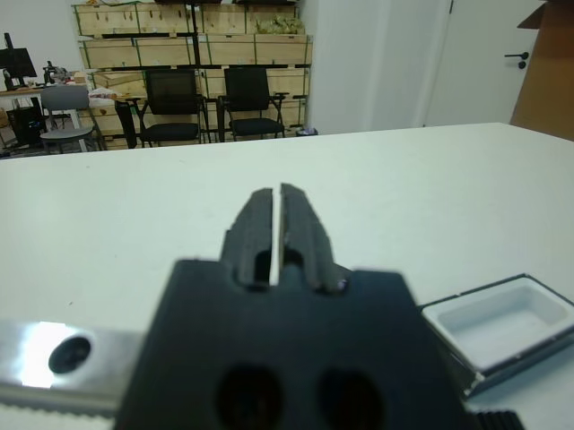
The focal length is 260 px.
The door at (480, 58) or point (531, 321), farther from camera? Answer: door at (480, 58)
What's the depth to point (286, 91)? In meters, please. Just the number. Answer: 2.65
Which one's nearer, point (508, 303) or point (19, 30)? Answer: point (508, 303)
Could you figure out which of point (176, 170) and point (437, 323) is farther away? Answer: point (176, 170)
